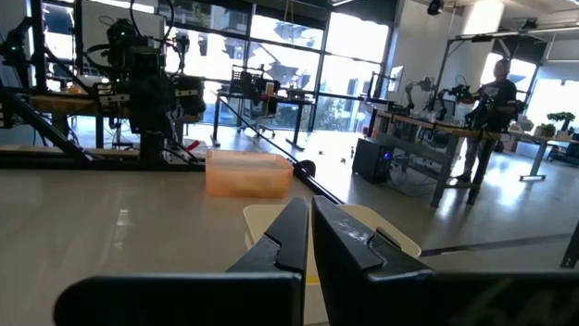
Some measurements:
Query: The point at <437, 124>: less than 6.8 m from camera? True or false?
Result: True.
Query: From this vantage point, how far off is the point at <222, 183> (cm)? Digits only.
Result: 61.0
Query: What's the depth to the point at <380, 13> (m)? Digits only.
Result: 4.771
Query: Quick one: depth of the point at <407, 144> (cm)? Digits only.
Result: 348.9
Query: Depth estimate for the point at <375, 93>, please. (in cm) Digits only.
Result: 435.4
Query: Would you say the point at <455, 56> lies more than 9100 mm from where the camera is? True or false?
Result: False.
